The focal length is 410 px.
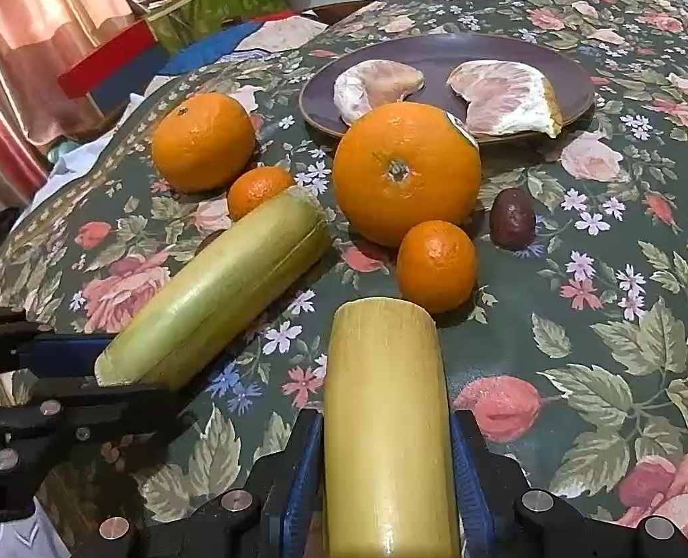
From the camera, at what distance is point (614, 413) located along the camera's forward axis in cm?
10.9

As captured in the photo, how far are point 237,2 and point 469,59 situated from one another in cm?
147.1

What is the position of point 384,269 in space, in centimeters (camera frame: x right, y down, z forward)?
(1.7, -0.4, 17.3)

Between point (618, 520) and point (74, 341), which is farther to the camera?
point (74, 341)

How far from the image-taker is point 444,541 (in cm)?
8.0

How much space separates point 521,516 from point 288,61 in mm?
380

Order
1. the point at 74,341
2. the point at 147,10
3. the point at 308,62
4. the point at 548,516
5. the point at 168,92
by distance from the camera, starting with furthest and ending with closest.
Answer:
the point at 147,10 > the point at 168,92 > the point at 308,62 > the point at 74,341 > the point at 548,516

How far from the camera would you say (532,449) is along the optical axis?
11.0 centimetres

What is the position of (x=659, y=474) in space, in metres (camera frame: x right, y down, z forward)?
(0.100, 0.060, 0.093)

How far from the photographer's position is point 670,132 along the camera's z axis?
0.189 metres

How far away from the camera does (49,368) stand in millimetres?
139

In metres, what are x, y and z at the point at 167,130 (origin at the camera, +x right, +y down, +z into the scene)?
(-0.107, -0.091, 0.224)

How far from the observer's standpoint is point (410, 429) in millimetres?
96

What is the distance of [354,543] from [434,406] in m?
0.041

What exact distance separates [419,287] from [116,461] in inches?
5.42

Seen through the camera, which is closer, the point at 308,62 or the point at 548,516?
the point at 548,516

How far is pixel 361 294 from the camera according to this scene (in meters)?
0.166

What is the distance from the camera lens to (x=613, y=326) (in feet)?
0.422

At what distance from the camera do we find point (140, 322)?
14.1 centimetres

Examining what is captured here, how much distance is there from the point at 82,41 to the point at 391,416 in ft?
6.270

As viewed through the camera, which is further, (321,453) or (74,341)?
(74,341)

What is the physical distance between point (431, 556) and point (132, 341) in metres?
0.121

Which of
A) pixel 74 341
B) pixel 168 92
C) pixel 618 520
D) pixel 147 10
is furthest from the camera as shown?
pixel 147 10
